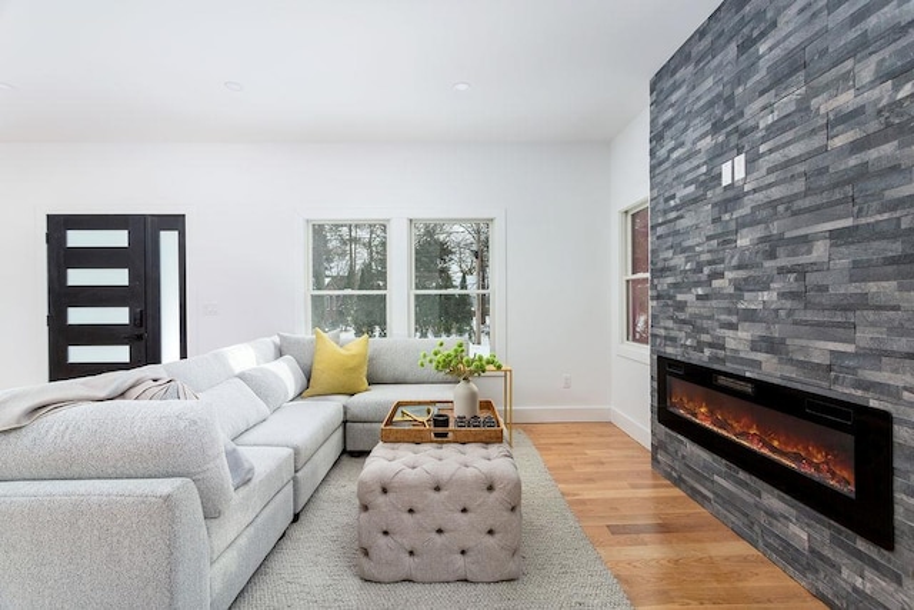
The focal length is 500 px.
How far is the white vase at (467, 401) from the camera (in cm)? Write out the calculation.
Edge pixels: (466, 379), (466, 418)
Physical size ≈ 22.2 cm
Size in pixels = 418 − 379 = 39 px
Depth = focal length × physical size ÷ size in pixels = 500 × 22.2 ÷ 39 = 284.6 cm
